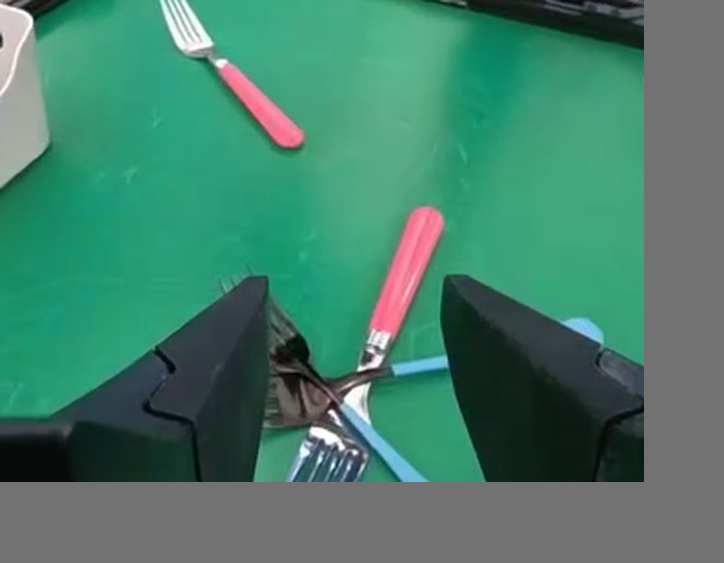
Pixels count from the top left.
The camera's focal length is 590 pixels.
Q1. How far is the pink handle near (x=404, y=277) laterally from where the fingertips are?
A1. right by 40 millimeters

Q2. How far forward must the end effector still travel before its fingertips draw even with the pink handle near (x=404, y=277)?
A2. 174 millimeters

